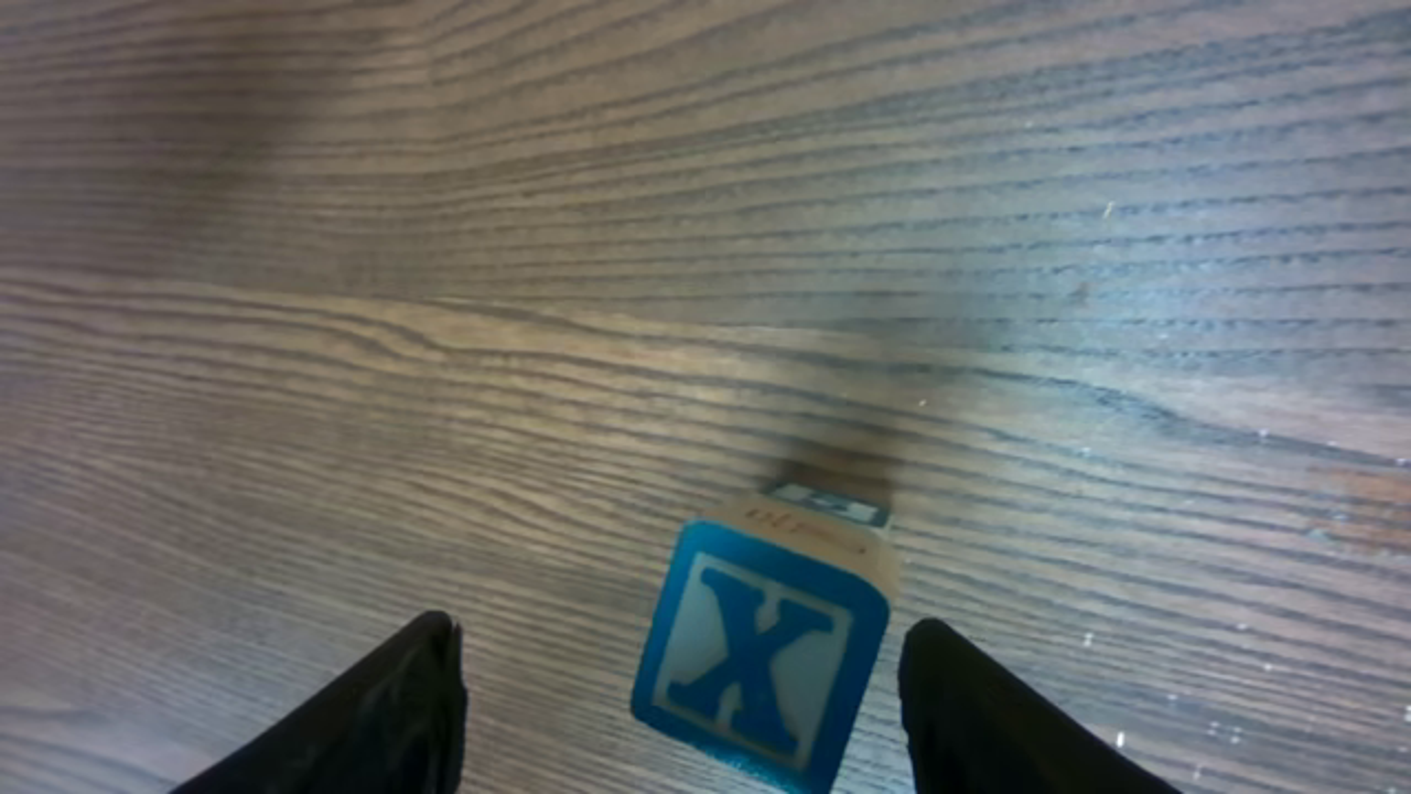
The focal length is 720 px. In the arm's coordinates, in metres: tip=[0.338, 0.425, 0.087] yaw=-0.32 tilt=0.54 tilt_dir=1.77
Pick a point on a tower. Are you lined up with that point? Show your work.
Tower: at (759, 658)
Going straight down, the gripper lands at: (697, 656)
Error right in the picture ≈ 0.008 m
Error up in the picture ≈ 0.001 m
Picture right, in the arm's axes = (cos(yaw), sin(yaw)) = (cos(-0.32), sin(-0.32)) = (0.949, -0.315)
Picture up, in the arm's axes = (-sin(yaw), cos(yaw)) = (0.315, 0.949)
Move = error right × picture right + error up × picture up = 0.008 × (0.949, -0.315) + 0.001 × (0.315, 0.949) = (0.008, -0.002) m
Target = tip + move = (0.338, 0.425) + (0.008, -0.002) = (0.346, 0.423) m
Distance to move = √(0.008² + (-0.002)²) = 0.008 m
Lined up (within 0.02 m)? 0.008 < 0.02, so yes
